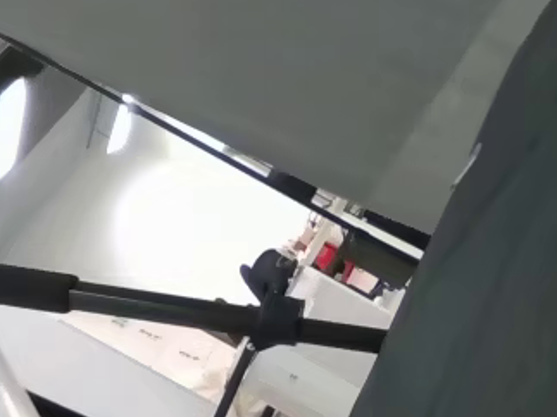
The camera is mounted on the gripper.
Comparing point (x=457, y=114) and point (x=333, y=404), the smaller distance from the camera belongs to point (x=457, y=114).
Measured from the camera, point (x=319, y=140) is 1.96 meters away.
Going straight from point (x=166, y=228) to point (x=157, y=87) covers 3.23 meters.
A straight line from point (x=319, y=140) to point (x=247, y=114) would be 0.15 meters long.
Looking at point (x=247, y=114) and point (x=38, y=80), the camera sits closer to point (x=247, y=114).
